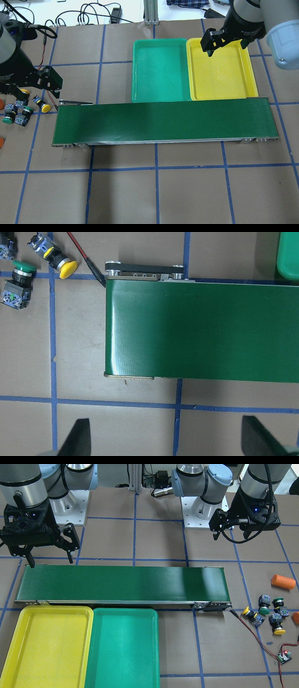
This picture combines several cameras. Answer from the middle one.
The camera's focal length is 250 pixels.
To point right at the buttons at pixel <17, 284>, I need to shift 23.0 cm left and 11.0 cm up.
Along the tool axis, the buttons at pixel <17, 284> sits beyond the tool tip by 27.4 cm.
